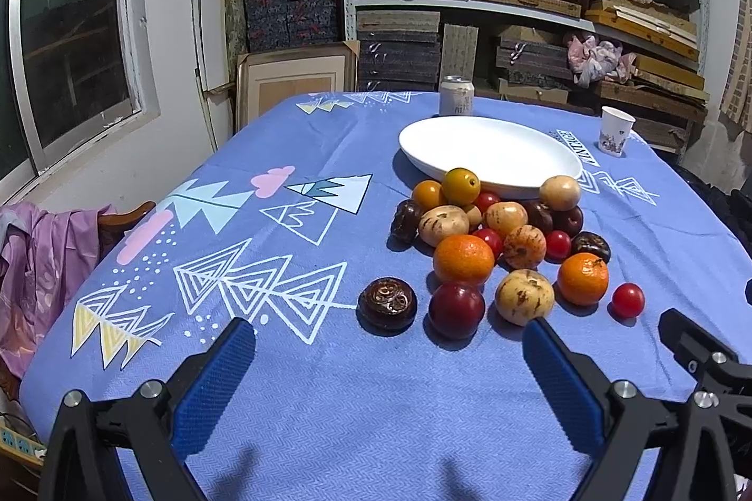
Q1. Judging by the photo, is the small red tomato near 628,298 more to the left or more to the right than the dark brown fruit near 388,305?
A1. right

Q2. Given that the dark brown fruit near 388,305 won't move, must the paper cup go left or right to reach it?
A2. left

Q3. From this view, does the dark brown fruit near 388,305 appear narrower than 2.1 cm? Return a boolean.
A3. false

